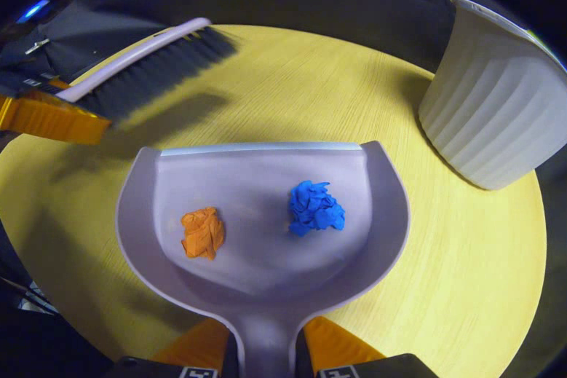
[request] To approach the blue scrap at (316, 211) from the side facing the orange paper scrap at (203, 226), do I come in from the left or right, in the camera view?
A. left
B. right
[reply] A.
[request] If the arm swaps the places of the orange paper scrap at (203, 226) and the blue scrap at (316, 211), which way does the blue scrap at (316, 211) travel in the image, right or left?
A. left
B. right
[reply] A.
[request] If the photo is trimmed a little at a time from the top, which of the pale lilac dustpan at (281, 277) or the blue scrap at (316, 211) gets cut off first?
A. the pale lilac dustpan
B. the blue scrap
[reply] B.
